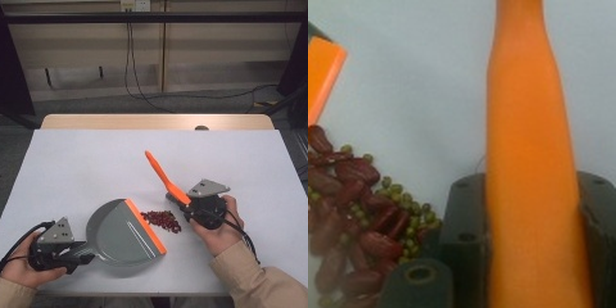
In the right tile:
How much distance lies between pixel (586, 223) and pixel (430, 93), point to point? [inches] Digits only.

5.2

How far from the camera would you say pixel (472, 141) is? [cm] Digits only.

18.8

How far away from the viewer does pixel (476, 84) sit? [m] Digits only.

0.209

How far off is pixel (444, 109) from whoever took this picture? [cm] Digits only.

19.8

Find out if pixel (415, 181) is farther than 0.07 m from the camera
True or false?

True

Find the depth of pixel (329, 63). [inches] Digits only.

8.3

